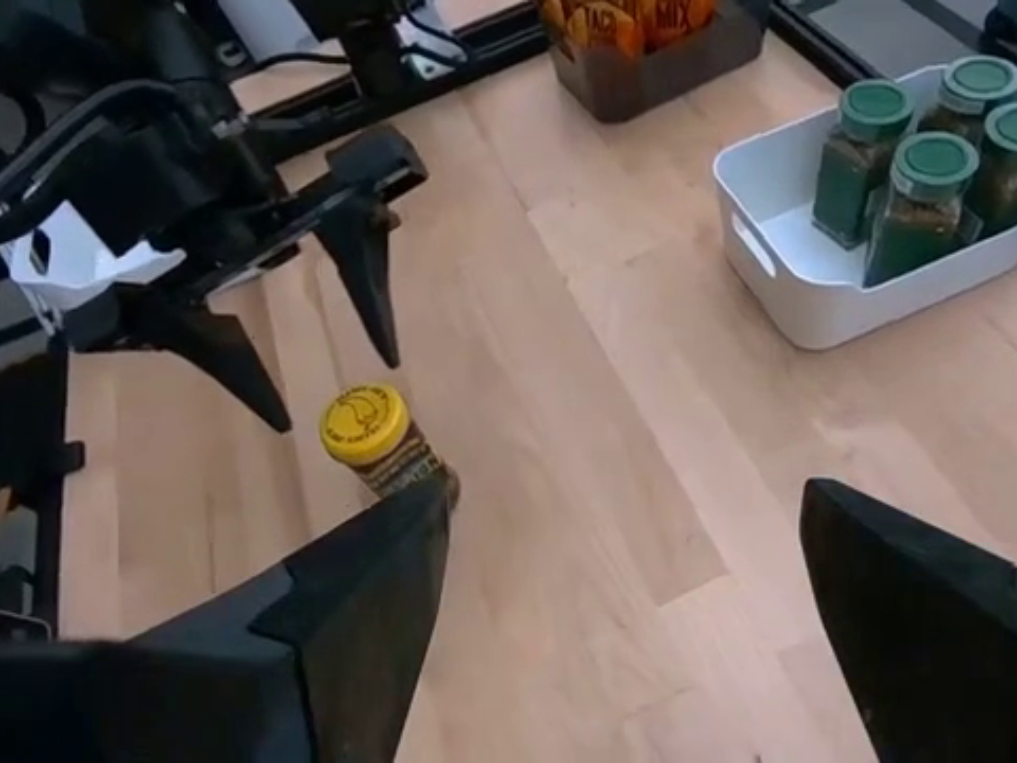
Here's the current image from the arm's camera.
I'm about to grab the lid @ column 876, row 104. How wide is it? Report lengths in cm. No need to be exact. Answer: 4 cm
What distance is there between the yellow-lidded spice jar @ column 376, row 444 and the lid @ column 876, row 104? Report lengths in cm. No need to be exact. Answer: 37 cm
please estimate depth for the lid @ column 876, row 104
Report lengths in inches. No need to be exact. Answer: 17 in
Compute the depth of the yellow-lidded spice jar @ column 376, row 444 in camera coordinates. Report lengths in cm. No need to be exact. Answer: 36 cm
